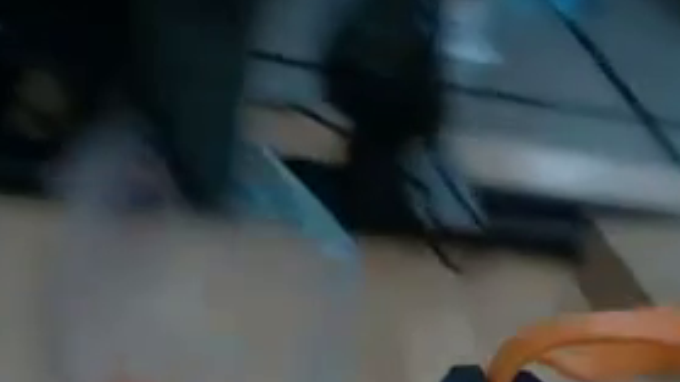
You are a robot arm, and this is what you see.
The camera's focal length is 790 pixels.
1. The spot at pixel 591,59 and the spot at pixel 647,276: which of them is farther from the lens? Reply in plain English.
From the camera's viewpoint, the farther of the spot at pixel 591,59 and the spot at pixel 647,276 is the spot at pixel 591,59.
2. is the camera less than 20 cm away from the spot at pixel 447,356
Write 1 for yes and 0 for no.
0
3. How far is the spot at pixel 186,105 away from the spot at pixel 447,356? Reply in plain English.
In the real scene, the spot at pixel 186,105 and the spot at pixel 447,356 are separated by 34.1 cm, point to point.
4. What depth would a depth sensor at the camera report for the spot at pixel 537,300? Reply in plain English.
The distance between the camera and the spot at pixel 537,300 comes out to 56.2 cm.
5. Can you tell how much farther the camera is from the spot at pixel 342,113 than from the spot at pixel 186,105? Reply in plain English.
Relative to the camera, the spot at pixel 342,113 is deeper than the spot at pixel 186,105 by 37.4 cm.
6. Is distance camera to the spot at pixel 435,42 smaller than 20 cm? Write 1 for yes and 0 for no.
0
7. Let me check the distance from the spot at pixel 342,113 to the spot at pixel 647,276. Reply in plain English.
In the real scene, the spot at pixel 342,113 and the spot at pixel 647,276 are separated by 24.0 cm, point to point.
